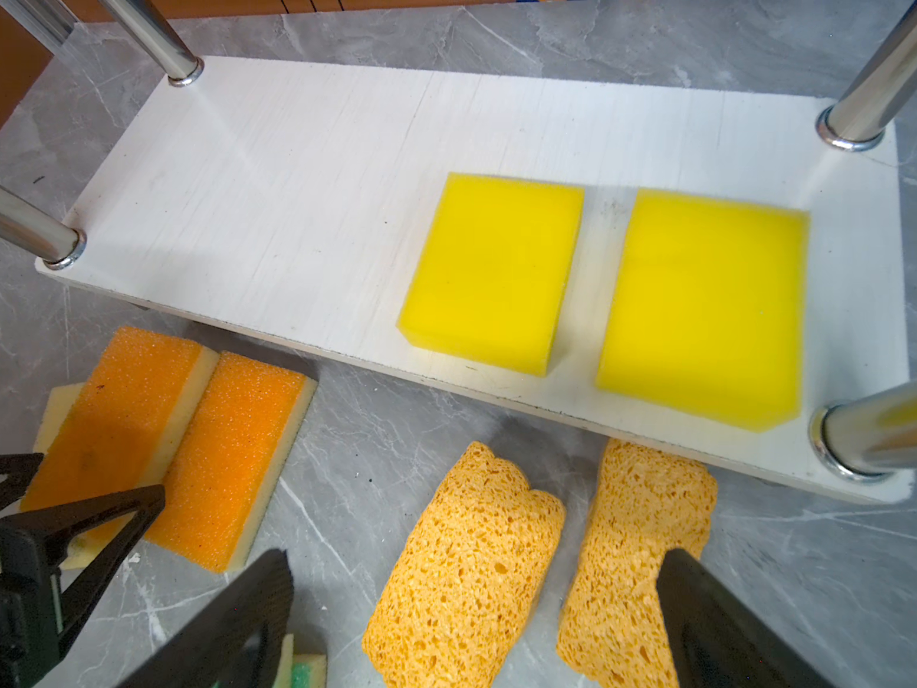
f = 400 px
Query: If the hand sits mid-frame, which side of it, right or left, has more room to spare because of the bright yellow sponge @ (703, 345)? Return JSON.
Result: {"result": "left"}
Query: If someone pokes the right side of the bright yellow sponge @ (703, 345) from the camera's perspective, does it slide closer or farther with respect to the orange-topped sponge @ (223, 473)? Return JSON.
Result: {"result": "closer"}
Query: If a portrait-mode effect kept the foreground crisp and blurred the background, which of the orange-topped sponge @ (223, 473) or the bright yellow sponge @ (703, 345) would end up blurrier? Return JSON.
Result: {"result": "the orange-topped sponge"}
